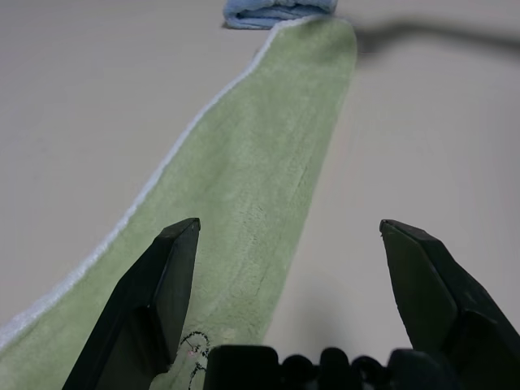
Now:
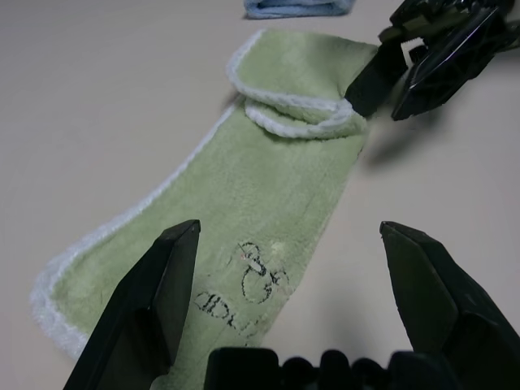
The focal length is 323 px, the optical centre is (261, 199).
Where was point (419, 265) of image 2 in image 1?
on the gripper
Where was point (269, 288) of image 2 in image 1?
hidden
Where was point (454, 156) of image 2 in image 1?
[410, 204]
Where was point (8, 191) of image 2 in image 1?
out of view
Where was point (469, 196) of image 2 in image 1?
hidden
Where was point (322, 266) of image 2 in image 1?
[278, 332]
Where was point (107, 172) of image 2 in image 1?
[41, 212]
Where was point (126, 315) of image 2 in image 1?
on the gripper
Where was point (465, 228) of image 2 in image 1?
hidden
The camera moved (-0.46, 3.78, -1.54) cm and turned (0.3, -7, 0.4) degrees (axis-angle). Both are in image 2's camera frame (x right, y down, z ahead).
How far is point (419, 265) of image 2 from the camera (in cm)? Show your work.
In image 1: it moves with the camera, so can't triangulate
Depth ~ 9.6 cm
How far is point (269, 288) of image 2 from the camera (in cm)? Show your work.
In image 1: hidden, so can't triangulate
Depth ~ 19.4 cm
